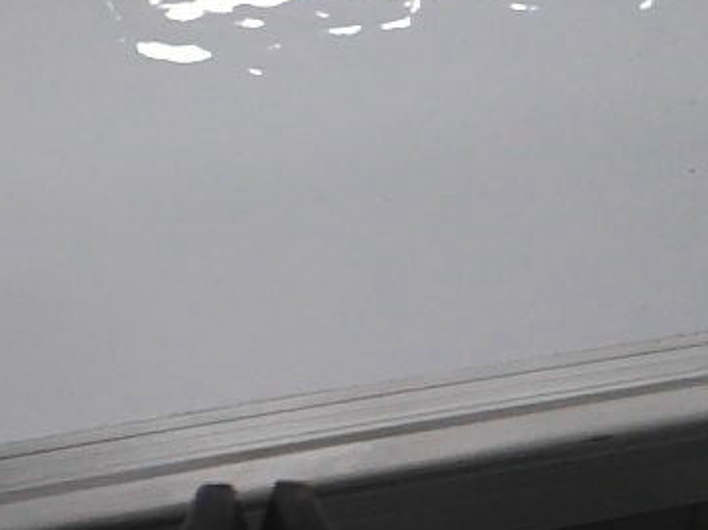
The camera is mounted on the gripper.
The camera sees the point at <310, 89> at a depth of 0.20 meters.
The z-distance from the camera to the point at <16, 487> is 0.17 meters.
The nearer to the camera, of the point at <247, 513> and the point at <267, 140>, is the point at <247, 513>.
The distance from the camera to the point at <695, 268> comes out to 0.22 meters.
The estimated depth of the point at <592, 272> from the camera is 0.21 meters.
